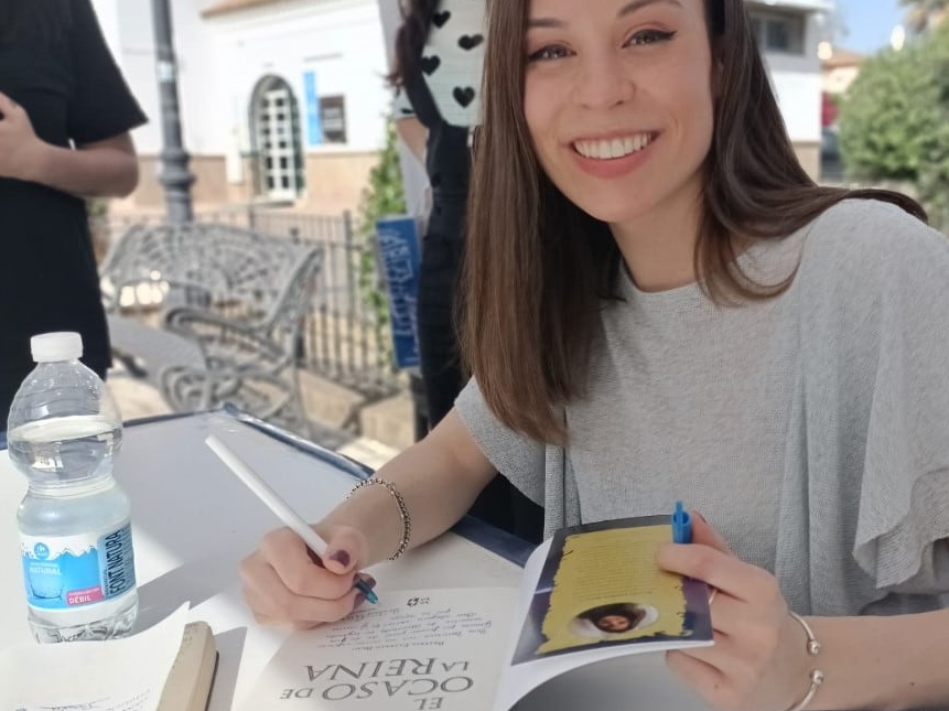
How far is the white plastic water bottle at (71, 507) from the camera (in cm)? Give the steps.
Endpoints: (53, 332), (84, 641)
Actual size ≈ 33.3 cm
Size in the image = sqrt((84 - 53)^2 + (641 - 332)^2) = 311 px
Focal length ≈ 1010 px
Depth = focal length * actual size / size in the image = 1010 * 33.3 / 311 = 108.1 cm
